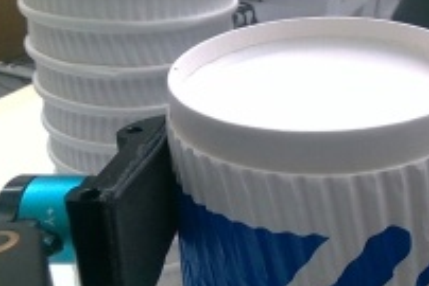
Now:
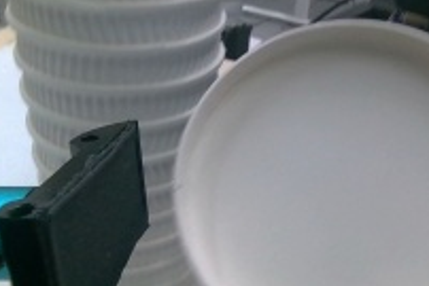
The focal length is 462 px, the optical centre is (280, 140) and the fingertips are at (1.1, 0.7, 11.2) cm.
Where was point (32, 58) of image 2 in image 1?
[56, 120]
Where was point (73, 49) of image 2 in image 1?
[91, 112]
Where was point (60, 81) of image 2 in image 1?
[81, 141]
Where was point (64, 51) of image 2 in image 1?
[84, 114]
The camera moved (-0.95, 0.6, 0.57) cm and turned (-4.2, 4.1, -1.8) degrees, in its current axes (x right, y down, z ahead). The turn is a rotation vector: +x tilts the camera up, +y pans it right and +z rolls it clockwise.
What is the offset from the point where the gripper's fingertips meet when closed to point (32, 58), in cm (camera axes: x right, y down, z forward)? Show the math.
In image 1: (56, 120)
Lens distortion: small
Without the rotation = (56, 120) rotated by (4.2, -4.1, 1.8) degrees = (13, 77)
Shift in x = 13 − 32 = -19 px
Pixels from centre = 13 − 280 = -267 px
Depth = (focal length × move right − pixels from centre × move ahead) / shift = (462 × (-0.95) − (-267) × 0.57) / (-19) = (-438.9 − (-152.19)) / (-19) = -286.71 / (-19) = 15.1 cm
Right of the camera = (x − centre x) × depth / focal length = (32 − 280) × 15.1 / 462 = -8.1 cm
Down from the camera = (y − centre y) × depth / focal length = (58 − 140) × 15.1 / 462 = -2.7 cm
From the fingertips = (right, down, depth) − fingertips = (-8.1, -2.7, 15.1) − (1.1, 0.7, 11.2) = (-9.2, -3.4, 3.9) cm
Would closing now pinch that exact spot? no
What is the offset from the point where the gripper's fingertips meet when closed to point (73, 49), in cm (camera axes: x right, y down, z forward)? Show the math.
In image 1: (91, 112)
Lens distortion: small
Without the rotation = (91, 112) rotated by (4.2, -4.1, 1.8) degrees = (51, 70)
Shift in x = 51 − 73 = -22 px
Pixels from centre = 51 − 280 = -229 px
Depth = (focal length × move right − pixels from centre × move ahead) / shift = (462 × (-0.95) − (-229) × 0.57) / (-22) = (-438.9 − (-130.53)) / (-22) = -308.37 / (-22) = 14.0 cm
Right of the camera = (x − centre x) × depth / focal length = (73 − 280) × 14.0 / 462 = -6.3 cm
Down from the camera = (y − centre y) × depth / focal length = (49 − 140) × 14.0 / 462 = -2.8 cm
From the fingertips = (right, down, depth) − fingertips = (-6.3, -2.8, 14.0) − (1.1, 0.7, 11.2) = (-7.4, -3.5, 2.8) cm
Would closing now pinch that exact spot? no
